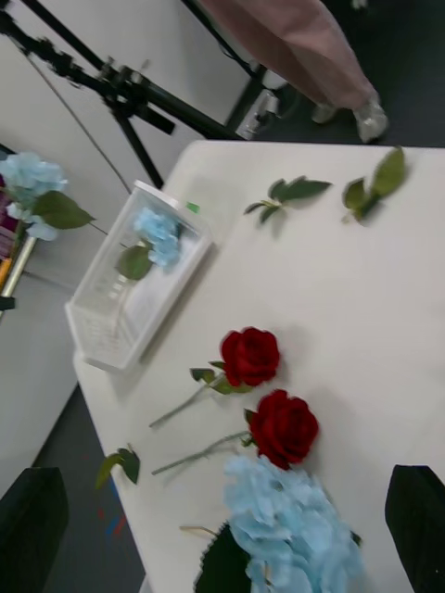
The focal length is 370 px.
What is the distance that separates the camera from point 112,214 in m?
2.390

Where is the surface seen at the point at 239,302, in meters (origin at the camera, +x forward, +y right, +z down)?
(0.623, 0.037, 0.008)

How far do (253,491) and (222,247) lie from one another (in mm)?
470

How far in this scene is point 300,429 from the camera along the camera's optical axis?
1.356 ft

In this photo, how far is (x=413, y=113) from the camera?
1.458 meters

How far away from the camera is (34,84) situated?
6.251 feet

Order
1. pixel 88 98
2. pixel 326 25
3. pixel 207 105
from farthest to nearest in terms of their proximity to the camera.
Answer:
pixel 207 105 > pixel 88 98 > pixel 326 25

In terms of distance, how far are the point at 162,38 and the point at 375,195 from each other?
2269 mm

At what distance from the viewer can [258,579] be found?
0.298 meters

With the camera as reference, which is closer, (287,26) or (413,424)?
(413,424)

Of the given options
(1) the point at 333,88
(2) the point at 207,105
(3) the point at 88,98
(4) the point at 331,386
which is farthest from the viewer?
(2) the point at 207,105

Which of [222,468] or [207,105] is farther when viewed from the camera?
[207,105]

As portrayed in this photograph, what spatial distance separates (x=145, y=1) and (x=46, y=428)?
2.941 metres

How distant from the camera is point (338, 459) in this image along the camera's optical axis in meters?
0.403

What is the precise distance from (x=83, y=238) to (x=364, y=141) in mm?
1691

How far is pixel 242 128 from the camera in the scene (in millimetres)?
2310

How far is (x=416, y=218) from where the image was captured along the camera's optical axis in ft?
1.449

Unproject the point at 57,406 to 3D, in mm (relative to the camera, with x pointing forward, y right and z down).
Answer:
(2767, -1221, 830)

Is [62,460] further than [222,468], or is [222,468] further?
[62,460]

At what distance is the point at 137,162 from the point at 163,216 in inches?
68.04

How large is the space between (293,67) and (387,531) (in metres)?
1.754

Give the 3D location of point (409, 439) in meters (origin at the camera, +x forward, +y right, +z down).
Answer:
(0.360, 0.191, 0.142)

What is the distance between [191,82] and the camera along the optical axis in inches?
92.93
